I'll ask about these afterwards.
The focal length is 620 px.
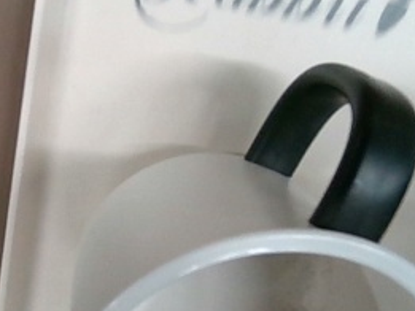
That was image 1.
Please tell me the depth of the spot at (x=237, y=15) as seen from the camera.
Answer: 7.9 in
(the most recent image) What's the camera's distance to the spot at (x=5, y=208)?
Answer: 8.2 in
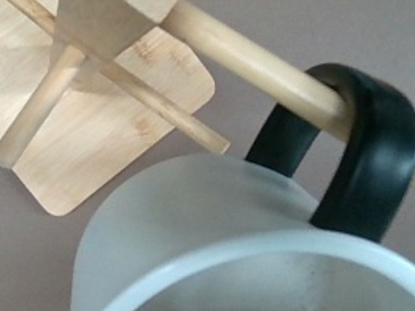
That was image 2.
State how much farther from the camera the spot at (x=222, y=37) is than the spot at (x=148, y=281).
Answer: 1.9 in
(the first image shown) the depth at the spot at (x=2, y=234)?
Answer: 8.3 in
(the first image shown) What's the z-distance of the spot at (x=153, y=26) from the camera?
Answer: 7.7 in
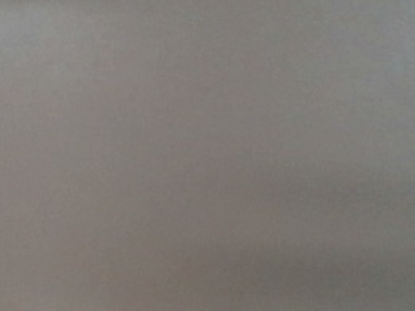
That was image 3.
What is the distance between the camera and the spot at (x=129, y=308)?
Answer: 25.9 in
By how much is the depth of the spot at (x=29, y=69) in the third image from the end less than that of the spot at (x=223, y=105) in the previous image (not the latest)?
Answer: 11.9 in
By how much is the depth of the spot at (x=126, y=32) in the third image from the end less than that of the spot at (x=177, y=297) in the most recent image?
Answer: 18.3 in
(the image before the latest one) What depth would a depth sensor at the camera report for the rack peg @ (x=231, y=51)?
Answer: 6.6 in
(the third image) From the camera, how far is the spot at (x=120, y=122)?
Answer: 24.9 in
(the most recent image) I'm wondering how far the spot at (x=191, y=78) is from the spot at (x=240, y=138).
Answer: 3.1 in
